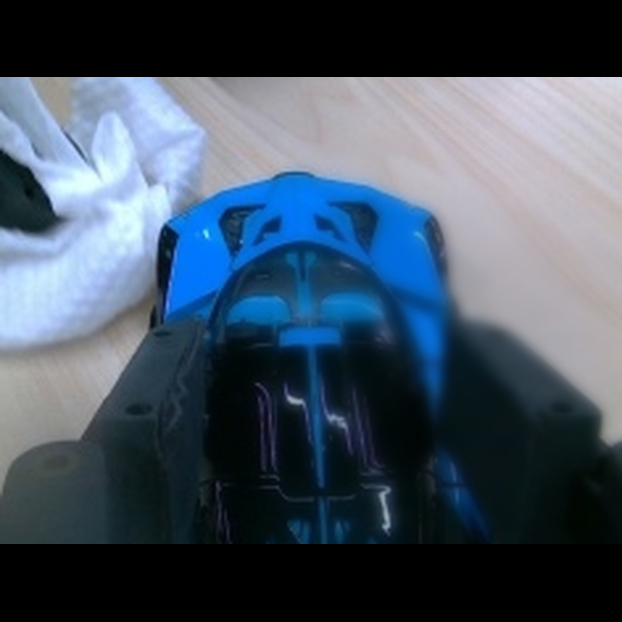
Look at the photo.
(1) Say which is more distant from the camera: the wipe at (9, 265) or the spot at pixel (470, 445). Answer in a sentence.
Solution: That would be the wipe at (9, 265).
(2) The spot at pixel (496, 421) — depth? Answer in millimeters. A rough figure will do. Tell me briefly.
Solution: Maybe 76 millimeters.
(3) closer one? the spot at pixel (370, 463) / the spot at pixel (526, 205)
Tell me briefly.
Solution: Looks like the spot at pixel (370, 463).
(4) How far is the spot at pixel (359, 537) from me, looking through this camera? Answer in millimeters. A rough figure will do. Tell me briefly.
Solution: 89 millimeters from the camera.
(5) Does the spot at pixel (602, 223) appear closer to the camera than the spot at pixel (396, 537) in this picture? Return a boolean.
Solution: False
